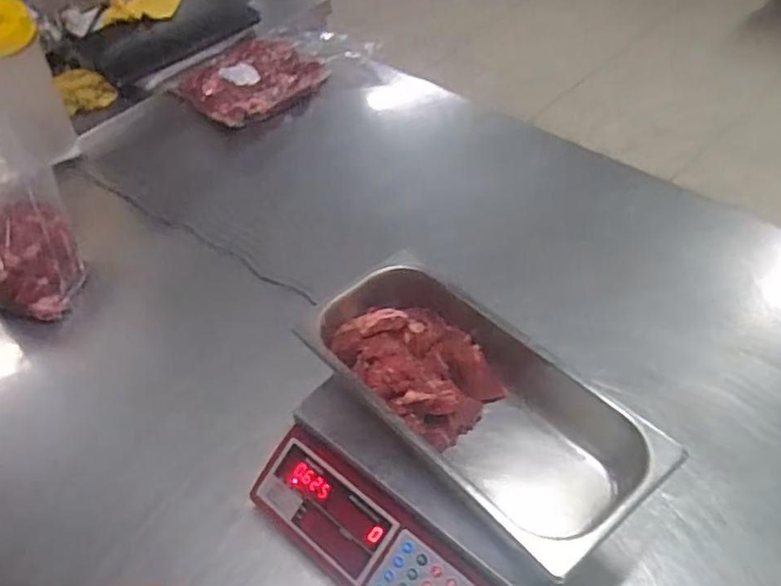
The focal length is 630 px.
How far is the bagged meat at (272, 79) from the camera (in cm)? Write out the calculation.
Endpoints: (187, 106), (350, 41)
Real span ≈ 35.5 cm
Apparent span = √((350 - 187)² + (106 - 41)²) = 175 px
Distance from the camera = focal length × real span / apparent span = 630 × 35.5 / 175 = 127.8 cm
